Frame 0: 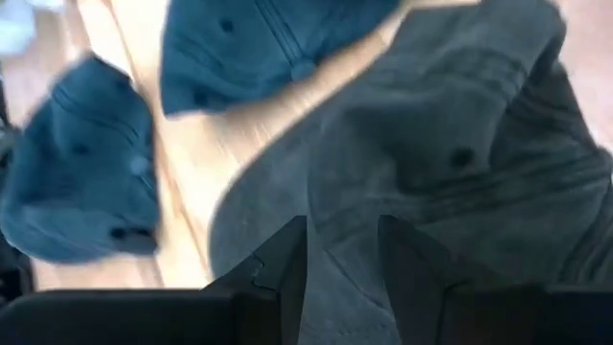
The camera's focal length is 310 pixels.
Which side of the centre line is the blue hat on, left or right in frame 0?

left

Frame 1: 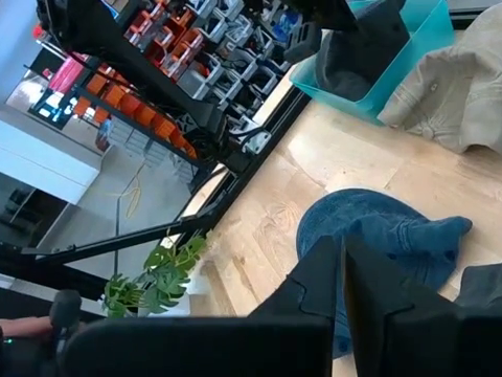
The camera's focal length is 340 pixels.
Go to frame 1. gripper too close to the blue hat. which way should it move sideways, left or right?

left

